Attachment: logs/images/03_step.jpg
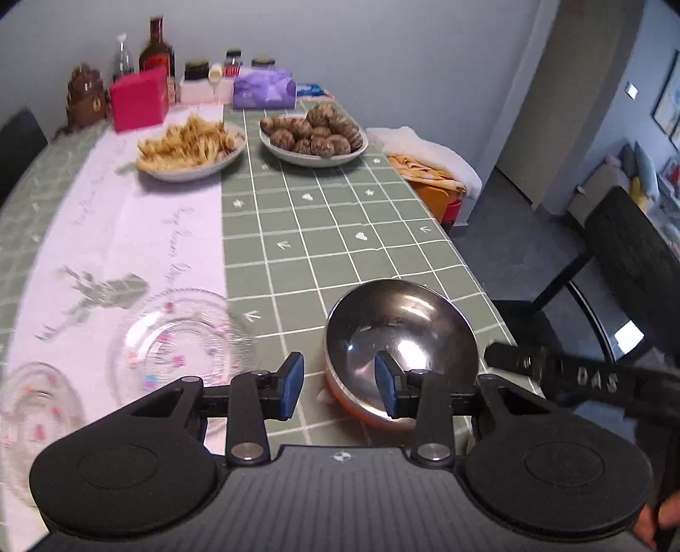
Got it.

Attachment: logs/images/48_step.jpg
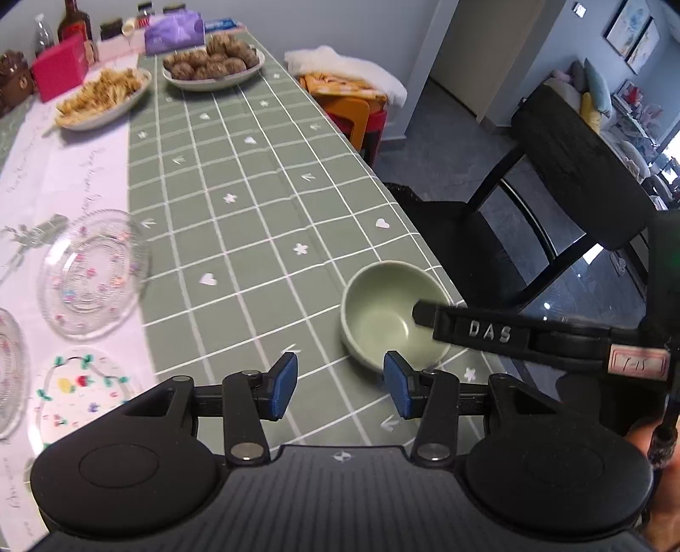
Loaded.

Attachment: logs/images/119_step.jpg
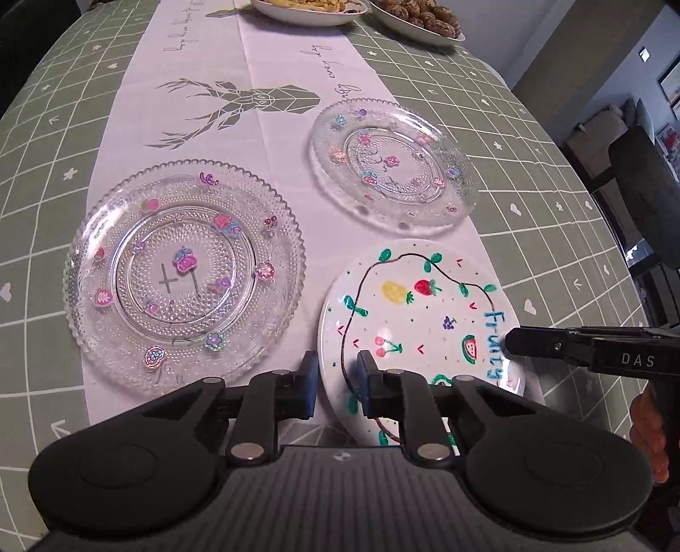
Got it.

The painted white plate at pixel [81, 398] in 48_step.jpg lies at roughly 20 cm from the camera.
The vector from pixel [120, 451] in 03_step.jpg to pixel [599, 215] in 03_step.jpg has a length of 91 cm.
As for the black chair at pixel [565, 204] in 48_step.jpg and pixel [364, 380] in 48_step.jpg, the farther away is the black chair at pixel [565, 204] in 48_step.jpg.
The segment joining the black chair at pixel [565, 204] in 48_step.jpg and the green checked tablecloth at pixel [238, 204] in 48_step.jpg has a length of 71 cm.
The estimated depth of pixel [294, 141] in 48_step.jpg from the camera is 41 cm.
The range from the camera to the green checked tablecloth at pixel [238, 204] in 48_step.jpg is 34 cm.
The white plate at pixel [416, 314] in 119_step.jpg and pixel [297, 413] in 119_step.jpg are 12 cm apart.
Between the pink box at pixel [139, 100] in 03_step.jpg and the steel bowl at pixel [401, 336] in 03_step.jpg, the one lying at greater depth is the pink box.
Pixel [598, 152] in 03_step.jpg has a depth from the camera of 158 cm.
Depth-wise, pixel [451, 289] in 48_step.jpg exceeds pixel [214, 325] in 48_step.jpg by 7 cm.
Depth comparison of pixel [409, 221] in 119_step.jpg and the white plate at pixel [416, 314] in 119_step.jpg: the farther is pixel [409, 221] in 119_step.jpg.
